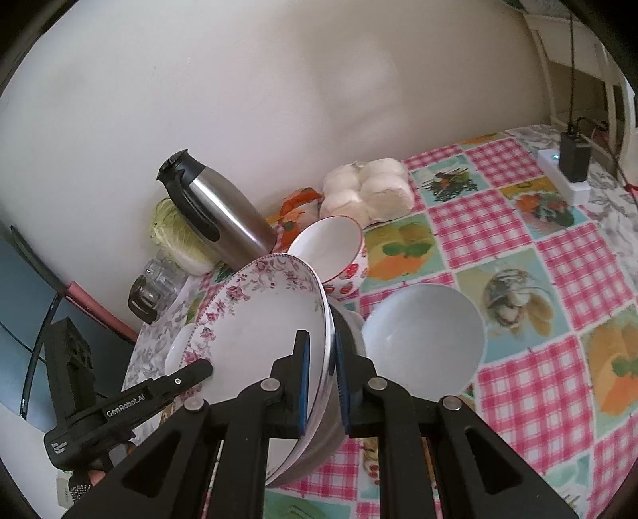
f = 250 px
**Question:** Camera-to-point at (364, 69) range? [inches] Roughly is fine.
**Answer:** 14 in

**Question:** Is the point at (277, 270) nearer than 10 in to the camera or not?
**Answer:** yep

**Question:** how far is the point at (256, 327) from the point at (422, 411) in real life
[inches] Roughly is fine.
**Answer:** 7 in

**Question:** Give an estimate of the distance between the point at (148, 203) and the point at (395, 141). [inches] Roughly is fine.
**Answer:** 28 in

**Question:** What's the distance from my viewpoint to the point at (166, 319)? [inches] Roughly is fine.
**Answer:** 23 in

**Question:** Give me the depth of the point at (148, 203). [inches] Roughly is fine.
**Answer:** 24 in

